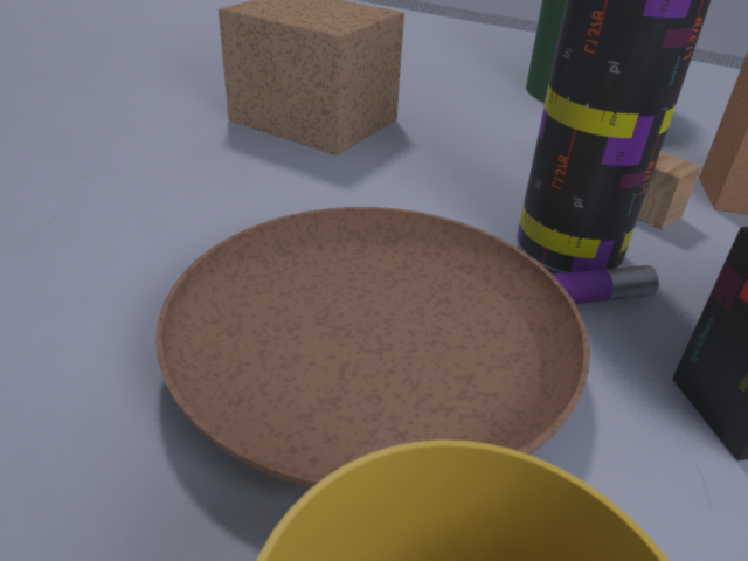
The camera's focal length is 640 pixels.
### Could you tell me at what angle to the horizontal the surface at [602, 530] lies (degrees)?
Approx. 90°.

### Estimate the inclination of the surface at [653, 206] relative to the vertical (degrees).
Approx. 0°.

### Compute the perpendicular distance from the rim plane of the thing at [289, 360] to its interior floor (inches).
Approx. 0.6 in.

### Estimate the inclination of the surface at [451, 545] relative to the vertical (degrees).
Approx. 1°.

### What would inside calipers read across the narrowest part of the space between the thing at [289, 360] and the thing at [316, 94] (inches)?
Approx. 4.0 in.

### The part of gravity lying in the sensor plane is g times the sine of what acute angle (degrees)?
Approx. 54°.

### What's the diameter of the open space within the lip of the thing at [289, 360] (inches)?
Approx. 6.2 in.

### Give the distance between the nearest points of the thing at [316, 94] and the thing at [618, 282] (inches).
Approx. 6.7 in.

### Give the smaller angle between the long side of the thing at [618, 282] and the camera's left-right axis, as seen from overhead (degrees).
Approx. 12°.

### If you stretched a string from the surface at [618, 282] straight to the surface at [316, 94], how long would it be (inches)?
Approx. 8.3 in.

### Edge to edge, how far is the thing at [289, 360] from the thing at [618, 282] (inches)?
Approx. 0.3 in.

